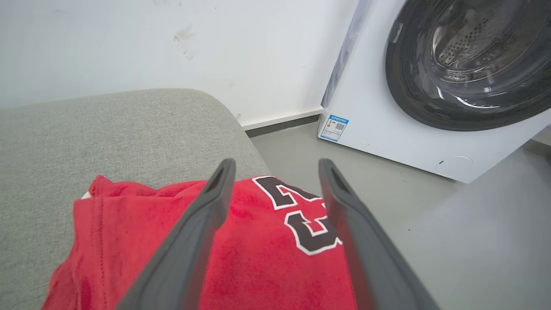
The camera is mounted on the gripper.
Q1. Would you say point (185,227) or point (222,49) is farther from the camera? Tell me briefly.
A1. Of point (185,227) and point (222,49), the one with the larger depth is point (222,49).

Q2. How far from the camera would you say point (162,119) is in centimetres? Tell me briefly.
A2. Seen from the camera, point (162,119) lies at a depth of 28.2 cm.

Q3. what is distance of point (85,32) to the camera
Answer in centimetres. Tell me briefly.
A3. In camera coordinates, point (85,32) has a depth of 37.4 cm.

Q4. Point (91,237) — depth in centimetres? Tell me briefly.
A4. The distance from the camera to point (91,237) is 12.6 cm.

